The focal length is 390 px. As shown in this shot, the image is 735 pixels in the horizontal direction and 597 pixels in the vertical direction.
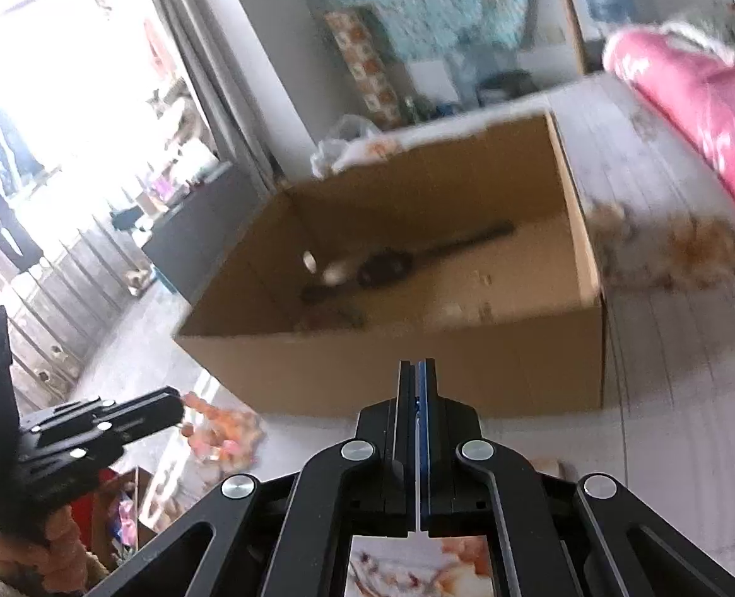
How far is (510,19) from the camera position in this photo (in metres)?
1.512

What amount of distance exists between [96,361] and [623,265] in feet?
8.582

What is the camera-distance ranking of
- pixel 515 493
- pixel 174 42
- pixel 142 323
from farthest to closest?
pixel 142 323 → pixel 174 42 → pixel 515 493

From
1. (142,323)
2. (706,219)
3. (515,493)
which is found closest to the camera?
(515,493)

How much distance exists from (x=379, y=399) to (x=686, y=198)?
33.0 cm

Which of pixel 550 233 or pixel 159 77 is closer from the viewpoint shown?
pixel 550 233

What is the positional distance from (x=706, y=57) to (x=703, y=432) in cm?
66.7

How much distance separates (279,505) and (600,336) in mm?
157

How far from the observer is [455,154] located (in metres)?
0.338

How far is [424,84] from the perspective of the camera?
6.432ft

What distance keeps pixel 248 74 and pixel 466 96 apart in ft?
3.700

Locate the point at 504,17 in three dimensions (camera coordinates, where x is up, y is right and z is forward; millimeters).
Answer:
(1456, 655, 1519)

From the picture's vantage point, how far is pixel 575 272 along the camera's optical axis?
29.5cm

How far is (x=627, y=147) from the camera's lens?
0.365 meters

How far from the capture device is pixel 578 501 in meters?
0.060

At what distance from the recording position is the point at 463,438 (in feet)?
0.296

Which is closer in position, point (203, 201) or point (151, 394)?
point (151, 394)

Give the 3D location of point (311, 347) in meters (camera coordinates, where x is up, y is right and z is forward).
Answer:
(-0.029, -0.033, 0.225)

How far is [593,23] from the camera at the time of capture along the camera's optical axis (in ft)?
4.219

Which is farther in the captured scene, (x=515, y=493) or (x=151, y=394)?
(x=151, y=394)

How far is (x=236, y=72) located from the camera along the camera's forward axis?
163.9cm

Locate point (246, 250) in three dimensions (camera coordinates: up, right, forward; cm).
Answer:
(4.5, -11.8, 36.1)

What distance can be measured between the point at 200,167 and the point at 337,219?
152.5 cm
